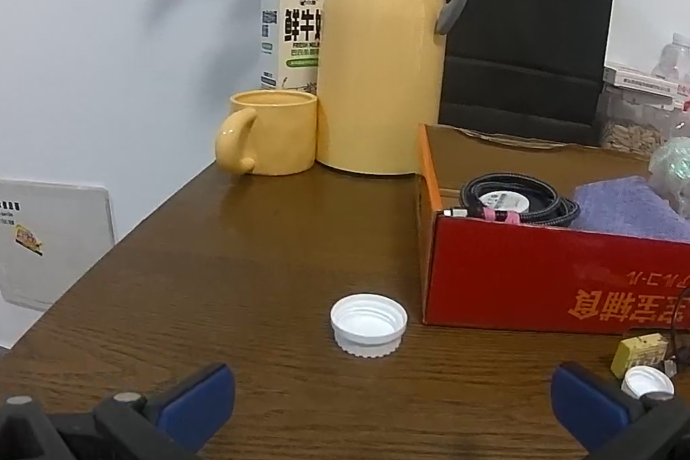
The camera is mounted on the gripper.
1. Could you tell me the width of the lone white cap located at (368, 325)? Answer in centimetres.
4.1 centimetres
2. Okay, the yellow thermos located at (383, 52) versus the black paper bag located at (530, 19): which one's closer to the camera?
The yellow thermos
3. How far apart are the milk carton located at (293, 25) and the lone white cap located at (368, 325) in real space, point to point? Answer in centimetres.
42.6 centimetres
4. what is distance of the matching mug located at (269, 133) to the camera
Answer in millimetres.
488 millimetres
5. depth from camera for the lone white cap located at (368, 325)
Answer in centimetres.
26.3 centimetres
